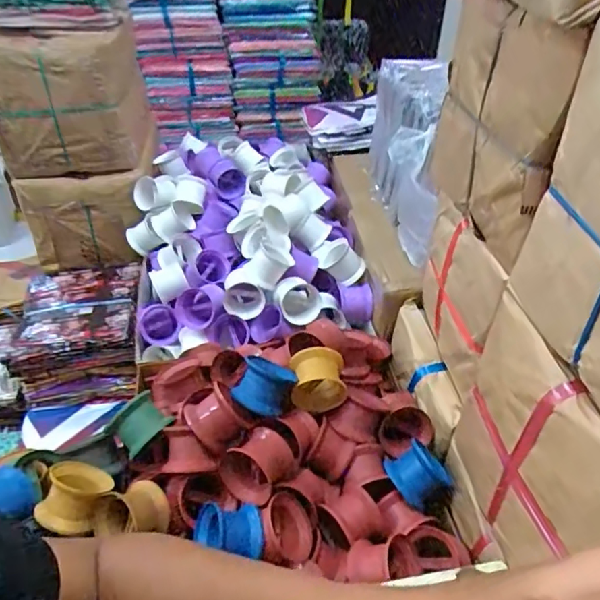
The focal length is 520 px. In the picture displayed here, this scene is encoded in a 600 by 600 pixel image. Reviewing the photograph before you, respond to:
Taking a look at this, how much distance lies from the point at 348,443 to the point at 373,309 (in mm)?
435

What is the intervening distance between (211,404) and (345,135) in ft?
3.973

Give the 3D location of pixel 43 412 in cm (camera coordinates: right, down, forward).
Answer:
(-78.6, 34.6, 157.9)

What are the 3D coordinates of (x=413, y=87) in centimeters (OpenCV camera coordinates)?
(29.8, -55.6, 135.0)

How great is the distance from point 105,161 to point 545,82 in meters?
1.385

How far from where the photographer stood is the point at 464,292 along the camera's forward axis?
3.140 ft

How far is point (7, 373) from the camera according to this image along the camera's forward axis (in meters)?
1.570

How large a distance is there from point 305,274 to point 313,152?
2.041ft

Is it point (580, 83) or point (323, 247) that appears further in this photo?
point (323, 247)

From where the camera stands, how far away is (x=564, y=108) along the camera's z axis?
2.004ft

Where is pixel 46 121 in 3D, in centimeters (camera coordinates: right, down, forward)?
(-78.3, -55.3, 159.3)

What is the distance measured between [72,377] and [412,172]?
1.160 meters

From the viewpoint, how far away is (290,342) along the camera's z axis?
1.123 meters

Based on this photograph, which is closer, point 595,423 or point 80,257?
point 595,423

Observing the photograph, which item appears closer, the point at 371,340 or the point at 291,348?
the point at 291,348

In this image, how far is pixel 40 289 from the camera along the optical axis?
1772 millimetres

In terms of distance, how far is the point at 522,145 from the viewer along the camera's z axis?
67.4 cm

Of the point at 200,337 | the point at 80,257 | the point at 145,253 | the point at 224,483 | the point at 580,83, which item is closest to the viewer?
the point at 580,83

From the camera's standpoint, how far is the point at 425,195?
4.009 ft

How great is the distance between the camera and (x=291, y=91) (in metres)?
2.738

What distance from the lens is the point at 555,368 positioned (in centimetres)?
64.7

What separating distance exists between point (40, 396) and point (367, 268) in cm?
108.2

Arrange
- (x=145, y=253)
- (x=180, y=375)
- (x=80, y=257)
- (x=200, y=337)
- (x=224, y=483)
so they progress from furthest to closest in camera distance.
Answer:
(x=80, y=257) > (x=145, y=253) > (x=200, y=337) > (x=180, y=375) > (x=224, y=483)
